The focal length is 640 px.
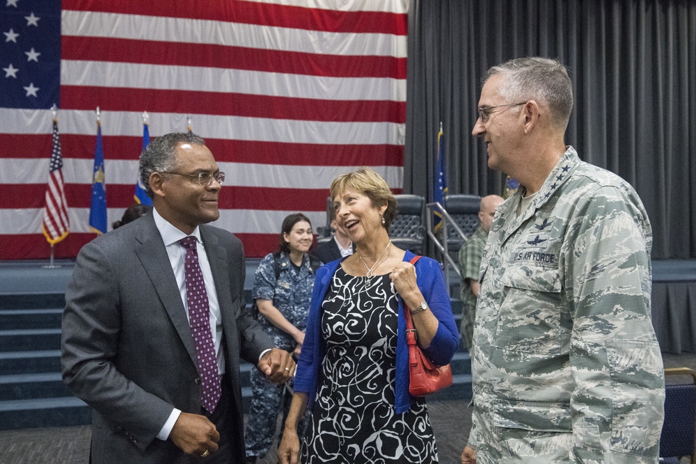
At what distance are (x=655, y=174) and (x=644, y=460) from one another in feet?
32.8

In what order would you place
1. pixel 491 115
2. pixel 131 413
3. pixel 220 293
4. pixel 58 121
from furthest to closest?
pixel 58 121, pixel 220 293, pixel 131 413, pixel 491 115

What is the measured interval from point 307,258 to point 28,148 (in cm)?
535

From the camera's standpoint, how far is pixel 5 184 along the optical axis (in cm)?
766

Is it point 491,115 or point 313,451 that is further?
point 313,451

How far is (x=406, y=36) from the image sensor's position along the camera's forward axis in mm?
8969

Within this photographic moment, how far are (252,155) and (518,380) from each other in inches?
299

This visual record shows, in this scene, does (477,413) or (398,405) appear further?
(398,405)

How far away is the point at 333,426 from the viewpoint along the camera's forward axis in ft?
6.48

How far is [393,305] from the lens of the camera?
6.53 ft

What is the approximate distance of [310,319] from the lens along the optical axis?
2.08 meters

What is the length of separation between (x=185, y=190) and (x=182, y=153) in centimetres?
11

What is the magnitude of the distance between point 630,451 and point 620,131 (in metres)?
9.89

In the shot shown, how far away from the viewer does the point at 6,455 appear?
3.82 metres

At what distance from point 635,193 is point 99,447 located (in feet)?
4.74

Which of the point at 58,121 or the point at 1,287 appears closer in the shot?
the point at 1,287

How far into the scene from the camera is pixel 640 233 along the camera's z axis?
3.55 feet

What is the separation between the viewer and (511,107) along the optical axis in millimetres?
1263

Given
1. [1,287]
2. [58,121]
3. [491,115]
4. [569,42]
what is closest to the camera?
[491,115]

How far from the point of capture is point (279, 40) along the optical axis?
28.2 ft

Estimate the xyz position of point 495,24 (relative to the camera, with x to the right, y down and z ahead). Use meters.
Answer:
(2.13, -2.99, 9.21)

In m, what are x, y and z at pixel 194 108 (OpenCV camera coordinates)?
(-1.98, -1.59, 8.28)

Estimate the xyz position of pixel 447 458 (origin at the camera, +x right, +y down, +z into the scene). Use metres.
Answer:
(0.57, 1.30, 3.69)
